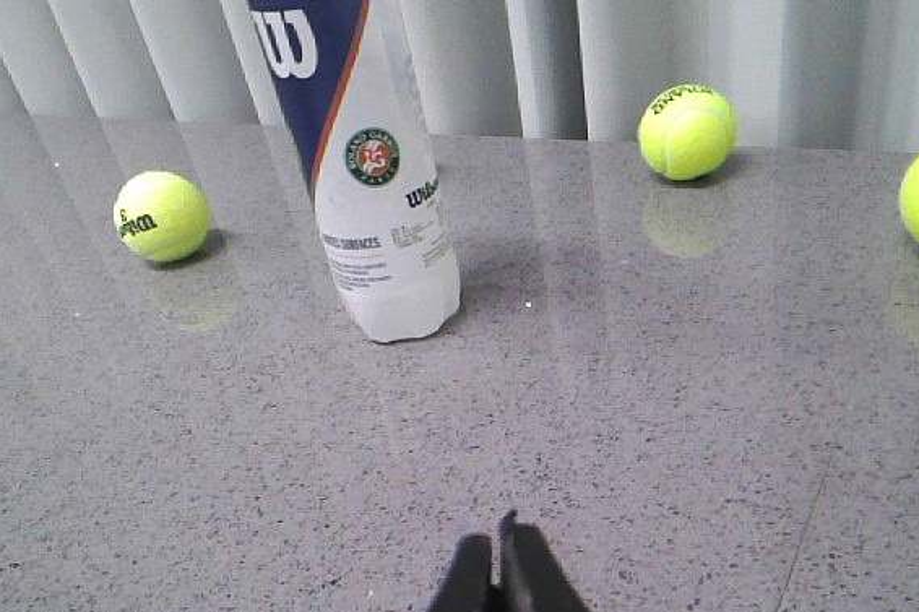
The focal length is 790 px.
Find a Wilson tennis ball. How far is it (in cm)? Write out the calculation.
Position in the image: (161, 211)
Edge pixels: (143, 253), (181, 178)
Span in pixels = sqrt((181 - 143)^2 + (253 - 178)^2) = 84 px
True span ≈ 6.3 cm
Depth = focal length * true span / span in pixels = 790 * 6.3 / 84 = 59.2 cm
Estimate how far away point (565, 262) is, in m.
0.513
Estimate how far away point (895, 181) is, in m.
0.528
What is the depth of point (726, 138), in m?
0.547
